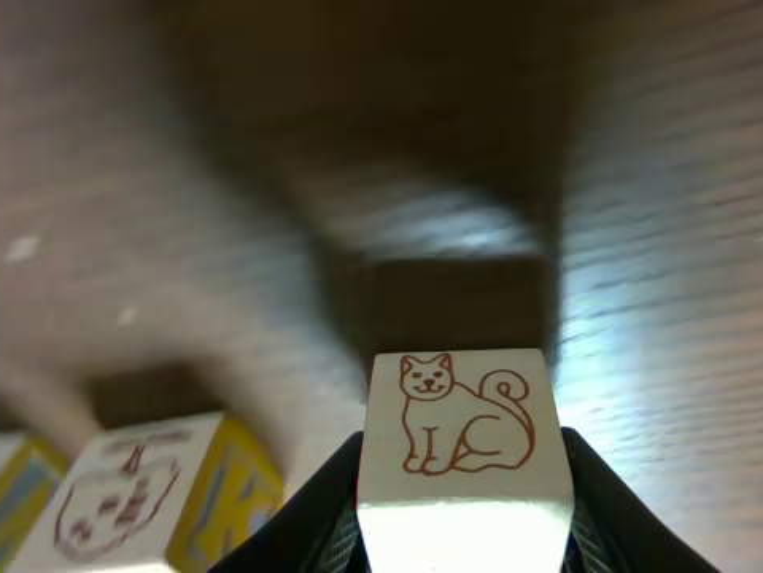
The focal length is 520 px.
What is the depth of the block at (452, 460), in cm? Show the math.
Real span ≈ 3.2 cm
Edges: (362, 462), (567, 459)
Apparent span = sqrt((567 - 362)^2 + (462 - 459)^2) = 205 px
Depth = focal length * real span / apparent span = 520 * 3.2 / 205 = 8.1 cm
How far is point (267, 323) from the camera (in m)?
0.091
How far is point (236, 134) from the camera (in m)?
0.071
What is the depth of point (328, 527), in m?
0.063
